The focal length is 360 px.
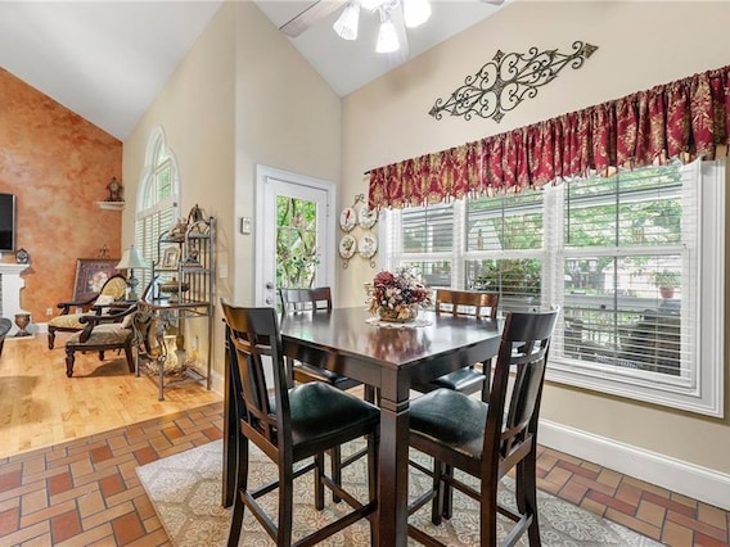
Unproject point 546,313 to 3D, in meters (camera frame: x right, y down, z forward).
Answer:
(0.60, 0.13, 1.22)

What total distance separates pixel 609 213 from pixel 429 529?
82.4 inches

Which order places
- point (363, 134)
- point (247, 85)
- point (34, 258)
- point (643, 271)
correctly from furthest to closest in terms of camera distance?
point (34, 258) → point (363, 134) → point (247, 85) → point (643, 271)

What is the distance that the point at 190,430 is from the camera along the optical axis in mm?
2525

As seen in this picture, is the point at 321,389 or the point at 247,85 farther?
the point at 247,85

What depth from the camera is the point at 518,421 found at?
4.26 ft

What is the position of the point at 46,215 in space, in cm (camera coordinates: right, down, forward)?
(-518, -95, 564)

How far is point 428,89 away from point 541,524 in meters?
3.17

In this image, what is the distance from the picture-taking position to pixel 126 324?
3860 mm

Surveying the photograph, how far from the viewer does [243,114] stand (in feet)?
10.3

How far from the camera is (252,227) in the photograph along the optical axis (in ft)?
10.7

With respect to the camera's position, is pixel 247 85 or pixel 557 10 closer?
pixel 557 10

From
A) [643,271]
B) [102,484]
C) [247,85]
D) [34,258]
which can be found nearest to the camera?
[102,484]

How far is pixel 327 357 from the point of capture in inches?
53.4

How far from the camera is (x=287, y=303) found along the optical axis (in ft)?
8.05

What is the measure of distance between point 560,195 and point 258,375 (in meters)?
2.30

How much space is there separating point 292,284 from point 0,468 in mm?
2374

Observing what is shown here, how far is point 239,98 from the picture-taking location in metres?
3.13

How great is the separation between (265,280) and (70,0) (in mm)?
3527

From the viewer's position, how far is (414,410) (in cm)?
146

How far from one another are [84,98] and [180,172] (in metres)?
2.88

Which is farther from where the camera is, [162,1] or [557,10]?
[162,1]

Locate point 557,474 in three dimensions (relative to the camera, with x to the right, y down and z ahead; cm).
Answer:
(112, 117, 216)
